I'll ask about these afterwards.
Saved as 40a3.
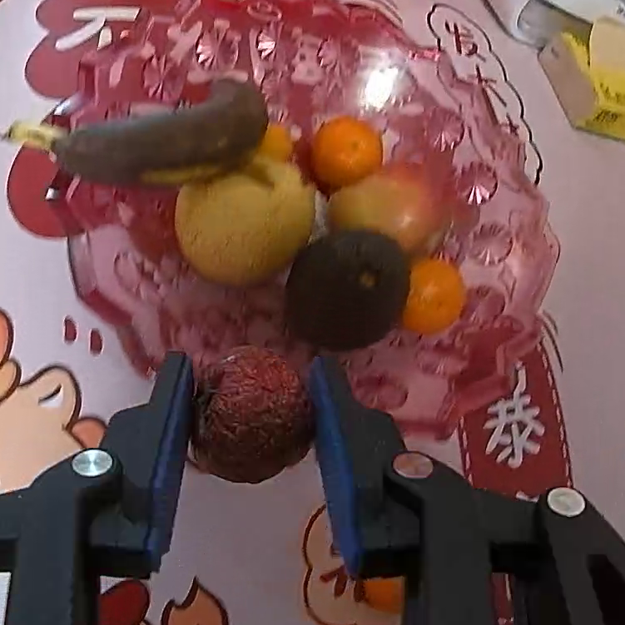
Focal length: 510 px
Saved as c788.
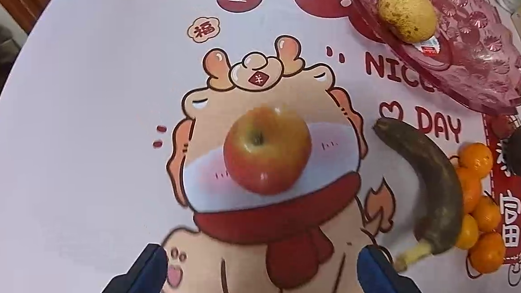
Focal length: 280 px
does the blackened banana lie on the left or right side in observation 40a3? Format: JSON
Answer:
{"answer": "left"}
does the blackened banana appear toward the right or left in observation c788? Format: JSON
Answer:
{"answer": "right"}
